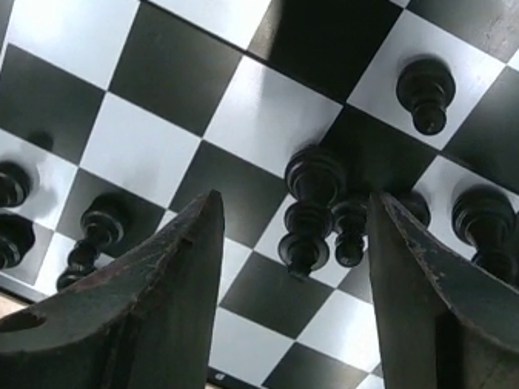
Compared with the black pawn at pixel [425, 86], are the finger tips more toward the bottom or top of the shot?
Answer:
Bottom.
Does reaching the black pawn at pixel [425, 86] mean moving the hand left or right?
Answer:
Right.
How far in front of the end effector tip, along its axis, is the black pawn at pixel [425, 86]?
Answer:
Around 27 mm.
